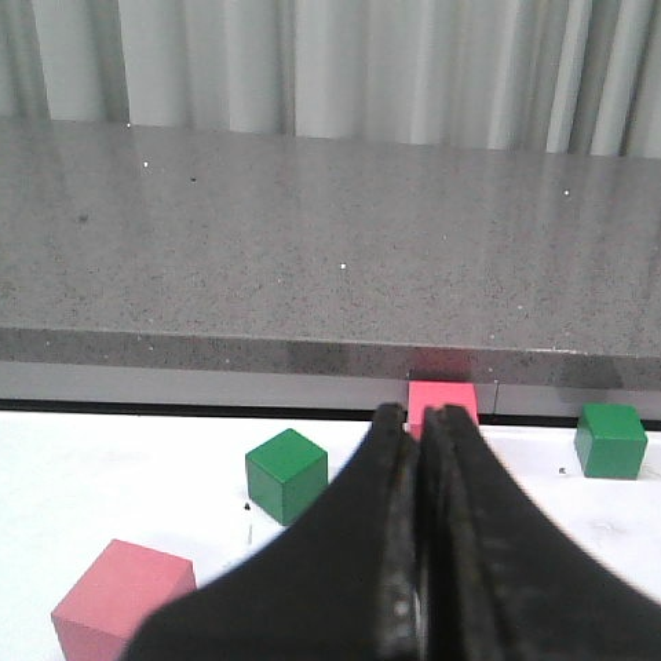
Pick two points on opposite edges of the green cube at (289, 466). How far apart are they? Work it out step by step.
True span: about 6.5 cm
Edges: (256, 502), (312, 443)
Span in the image = sqrt((312 - 256)^2 + (502 - 443)^2) = 81 px
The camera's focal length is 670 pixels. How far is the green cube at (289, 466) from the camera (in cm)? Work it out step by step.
Depth = focal length * true span / span in the image = 670 * 6.5 / 81 = 53.8 cm
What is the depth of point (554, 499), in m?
0.592
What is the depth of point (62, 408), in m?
0.654
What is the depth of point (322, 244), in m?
0.787
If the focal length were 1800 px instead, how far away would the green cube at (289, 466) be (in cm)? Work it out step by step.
Depth = focal length * true span / span in the image = 1800 * 6.5 / 81 = 144.4 cm
